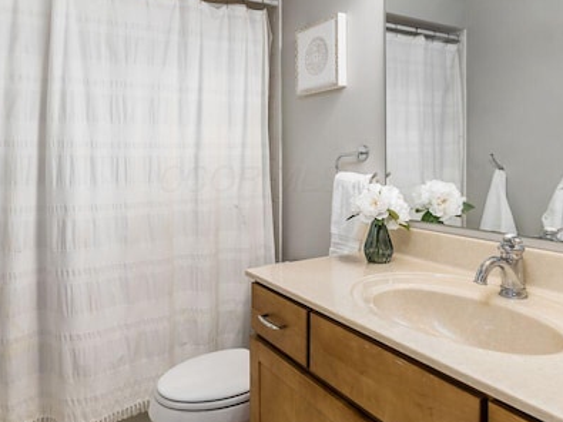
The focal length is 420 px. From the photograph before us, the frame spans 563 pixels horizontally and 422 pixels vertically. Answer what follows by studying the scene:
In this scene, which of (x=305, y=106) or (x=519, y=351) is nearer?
(x=519, y=351)

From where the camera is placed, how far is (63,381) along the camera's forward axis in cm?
170

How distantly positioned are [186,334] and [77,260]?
0.63 meters

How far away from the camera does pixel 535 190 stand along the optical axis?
48.2 inches

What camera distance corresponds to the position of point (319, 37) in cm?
180

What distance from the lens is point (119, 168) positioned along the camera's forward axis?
5.78 feet

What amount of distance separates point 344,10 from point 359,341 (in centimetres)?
137

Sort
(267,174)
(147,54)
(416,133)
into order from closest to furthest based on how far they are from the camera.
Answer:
(416,133) → (147,54) → (267,174)

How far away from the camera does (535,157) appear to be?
122cm

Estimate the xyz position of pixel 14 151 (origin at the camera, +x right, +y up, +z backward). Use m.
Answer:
(-1.05, 0.23, -1.55)

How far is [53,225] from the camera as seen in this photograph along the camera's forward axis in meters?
1.64

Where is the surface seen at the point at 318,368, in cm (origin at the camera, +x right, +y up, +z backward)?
(9, -39, -109)

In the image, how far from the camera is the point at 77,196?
165 centimetres

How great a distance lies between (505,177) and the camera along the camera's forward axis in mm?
1293

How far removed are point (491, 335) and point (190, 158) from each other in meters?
1.39

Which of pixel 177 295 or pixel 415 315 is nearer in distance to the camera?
pixel 415 315

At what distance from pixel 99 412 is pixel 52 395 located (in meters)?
0.21

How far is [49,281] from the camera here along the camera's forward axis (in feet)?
5.46

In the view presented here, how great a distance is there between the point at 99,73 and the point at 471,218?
1.53 m

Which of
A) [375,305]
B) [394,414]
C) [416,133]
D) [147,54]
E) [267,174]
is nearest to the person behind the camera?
[394,414]

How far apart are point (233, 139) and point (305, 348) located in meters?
1.20

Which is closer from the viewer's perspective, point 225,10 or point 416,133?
point 416,133

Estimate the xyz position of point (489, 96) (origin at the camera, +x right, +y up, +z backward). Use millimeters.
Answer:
(634, 357, -1313)
